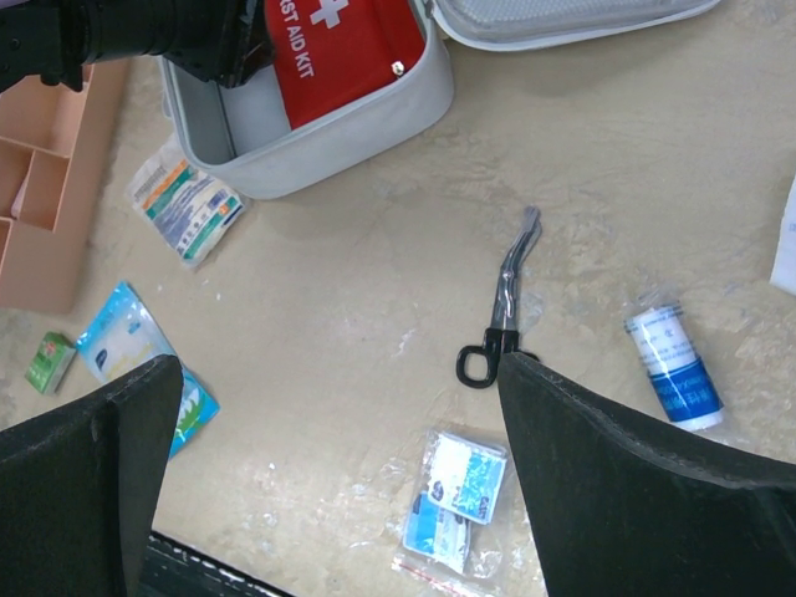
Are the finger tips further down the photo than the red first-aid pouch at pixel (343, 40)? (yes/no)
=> Yes.
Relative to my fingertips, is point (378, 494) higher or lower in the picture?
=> Lower.
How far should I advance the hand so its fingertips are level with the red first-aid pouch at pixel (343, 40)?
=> 0.40 m.
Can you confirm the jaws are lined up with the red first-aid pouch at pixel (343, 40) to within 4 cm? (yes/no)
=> No.
